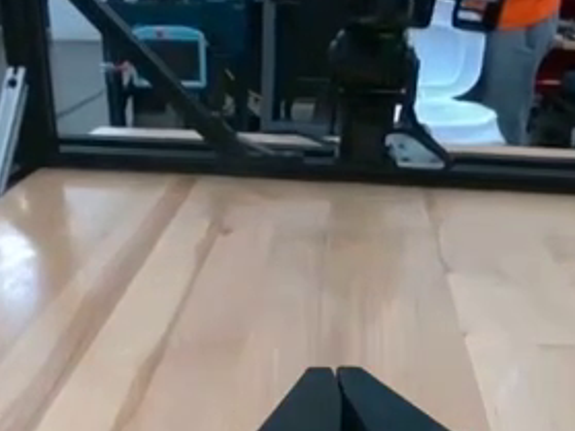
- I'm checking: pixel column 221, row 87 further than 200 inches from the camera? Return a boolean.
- False
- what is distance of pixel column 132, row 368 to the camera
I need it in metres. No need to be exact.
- Estimated at 0.39 metres.
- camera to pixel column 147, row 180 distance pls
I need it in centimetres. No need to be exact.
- I'd say 72 centimetres.
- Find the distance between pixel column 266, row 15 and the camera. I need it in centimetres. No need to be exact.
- It's about 264 centimetres away.
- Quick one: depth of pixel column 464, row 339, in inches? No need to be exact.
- About 17 inches.
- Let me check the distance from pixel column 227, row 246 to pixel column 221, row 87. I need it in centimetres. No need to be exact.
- Roughly 226 centimetres in a straight line.
